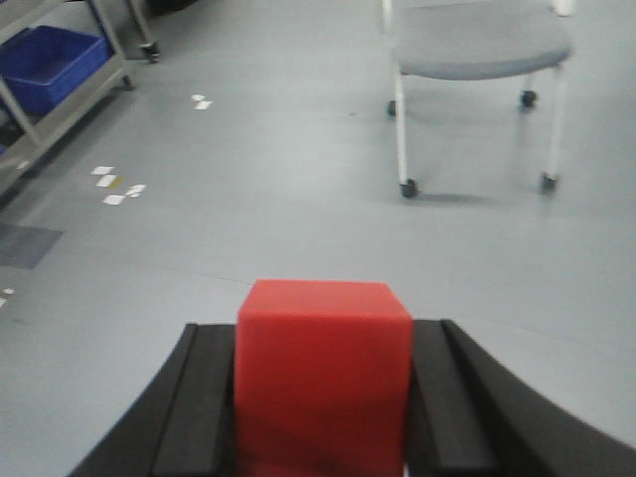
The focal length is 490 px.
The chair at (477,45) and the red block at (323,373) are 1.38 meters apart.
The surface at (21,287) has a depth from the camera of 1.52 meters.
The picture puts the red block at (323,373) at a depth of 0.09 meters.
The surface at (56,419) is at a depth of 1.19 meters.
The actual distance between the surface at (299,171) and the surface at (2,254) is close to 1.02 meters.
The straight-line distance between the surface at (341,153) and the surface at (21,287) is 1.11 meters.
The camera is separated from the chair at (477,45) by 1.31 meters.
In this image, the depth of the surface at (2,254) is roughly 1.63 meters.
